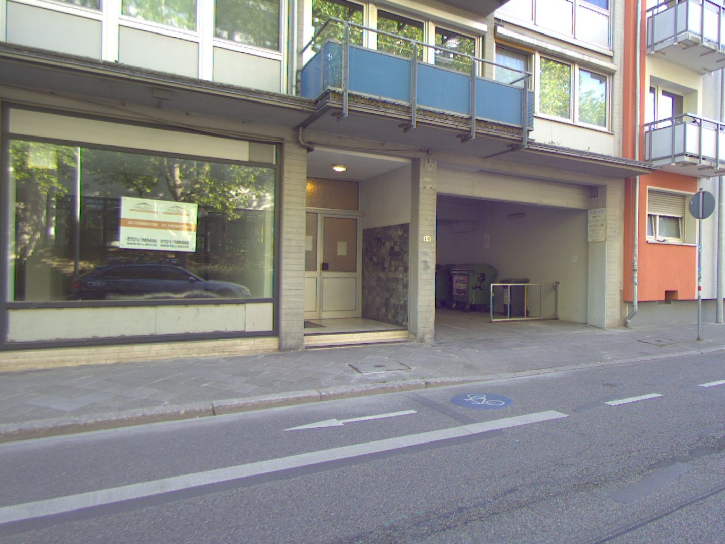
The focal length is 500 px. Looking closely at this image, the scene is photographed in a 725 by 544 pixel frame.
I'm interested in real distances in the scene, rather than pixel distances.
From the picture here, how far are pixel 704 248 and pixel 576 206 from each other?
4123 mm

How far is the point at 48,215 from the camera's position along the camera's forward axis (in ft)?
38.8

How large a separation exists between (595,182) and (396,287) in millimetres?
5834

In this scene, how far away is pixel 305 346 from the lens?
8.44 metres

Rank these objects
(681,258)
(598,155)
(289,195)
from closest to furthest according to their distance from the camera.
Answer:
1. (289,195)
2. (598,155)
3. (681,258)

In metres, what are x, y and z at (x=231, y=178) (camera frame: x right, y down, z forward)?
(-2.51, -1.74, 9.97)

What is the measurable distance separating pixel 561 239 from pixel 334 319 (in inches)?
253

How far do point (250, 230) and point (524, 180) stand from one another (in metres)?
6.12

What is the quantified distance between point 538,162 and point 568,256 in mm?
3279

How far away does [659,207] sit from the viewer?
12.6 meters

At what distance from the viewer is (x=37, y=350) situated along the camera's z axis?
7147 mm

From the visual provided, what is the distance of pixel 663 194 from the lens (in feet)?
41.6

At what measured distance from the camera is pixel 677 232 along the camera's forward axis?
13.0 metres

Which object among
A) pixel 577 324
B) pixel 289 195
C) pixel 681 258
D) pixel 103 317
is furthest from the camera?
pixel 681 258

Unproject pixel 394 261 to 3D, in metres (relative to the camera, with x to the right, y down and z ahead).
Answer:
(0.67, -0.21, 10.02)

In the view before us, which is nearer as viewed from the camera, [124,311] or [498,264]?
[124,311]

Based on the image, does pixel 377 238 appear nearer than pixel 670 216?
Yes

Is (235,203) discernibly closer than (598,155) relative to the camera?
No

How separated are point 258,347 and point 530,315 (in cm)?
761

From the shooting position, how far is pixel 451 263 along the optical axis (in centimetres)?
1591

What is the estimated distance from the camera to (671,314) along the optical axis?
41.7 ft

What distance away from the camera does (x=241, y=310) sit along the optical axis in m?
8.22

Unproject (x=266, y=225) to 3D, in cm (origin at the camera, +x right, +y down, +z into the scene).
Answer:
(-164, -79, 894)
